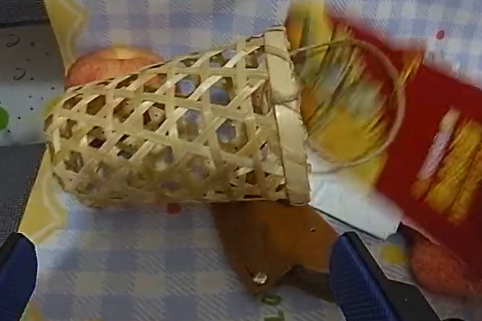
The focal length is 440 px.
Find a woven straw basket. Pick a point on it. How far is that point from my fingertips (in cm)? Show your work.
Where the fingertips would meet: pixel (179, 239), depth ≈ 13.1 cm
Woven straw basket: pixel (210, 125), depth ≈ 19.6 cm
Forward = object depth - fingertip depth = 19.6 - 13.1 = 6.5 cm
Right of the fingertips ≈ 1.4 cm
Down from the fingertips ≈ -3.4 cm
Distance = sqrt(forward^2 + right^2 + down^2) = sqrt(6.5^2 + 1.4^2 + (-3.4)^2) = 7.5 cm
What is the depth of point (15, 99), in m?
0.478
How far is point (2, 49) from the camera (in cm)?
44.1
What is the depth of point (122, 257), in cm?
22.8
